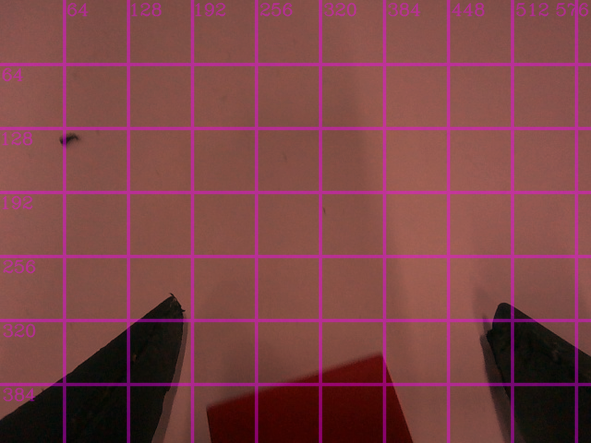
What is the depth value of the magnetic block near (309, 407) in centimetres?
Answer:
7.6 cm
